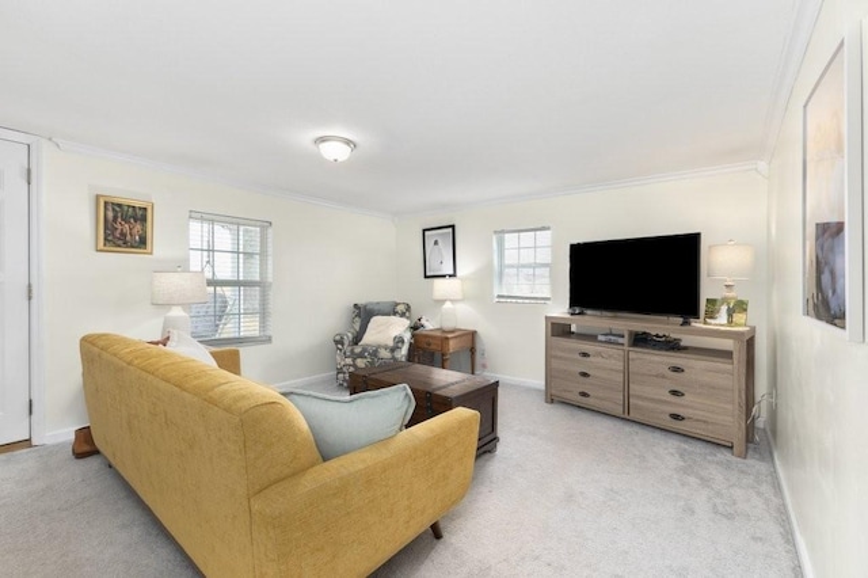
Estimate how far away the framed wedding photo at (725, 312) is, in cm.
306.2
